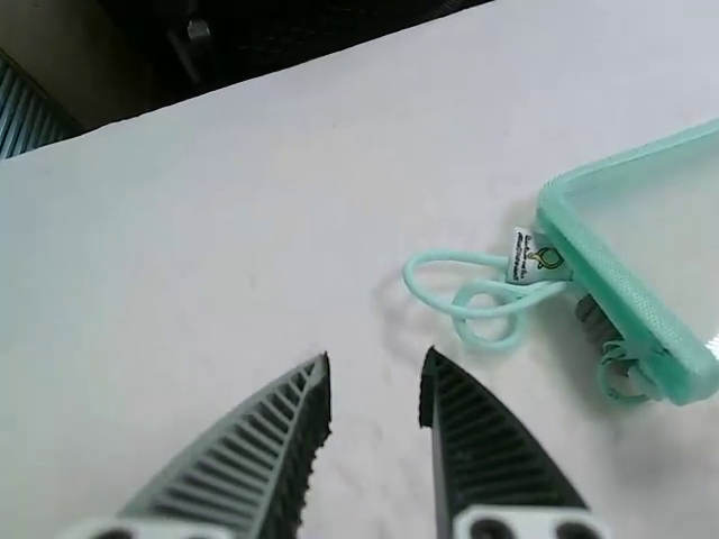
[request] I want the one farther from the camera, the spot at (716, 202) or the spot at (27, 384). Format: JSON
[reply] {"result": "spot at (27, 384)"}
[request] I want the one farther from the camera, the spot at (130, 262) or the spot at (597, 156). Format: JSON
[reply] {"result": "spot at (130, 262)"}
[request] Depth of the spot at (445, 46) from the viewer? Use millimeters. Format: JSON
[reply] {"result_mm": 330}
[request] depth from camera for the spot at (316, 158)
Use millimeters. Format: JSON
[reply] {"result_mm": 311}
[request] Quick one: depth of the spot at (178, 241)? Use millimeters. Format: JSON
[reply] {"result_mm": 307}
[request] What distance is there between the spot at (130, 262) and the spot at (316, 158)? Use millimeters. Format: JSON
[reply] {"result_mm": 129}
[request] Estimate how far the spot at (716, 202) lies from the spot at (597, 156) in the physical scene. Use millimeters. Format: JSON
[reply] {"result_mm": 57}
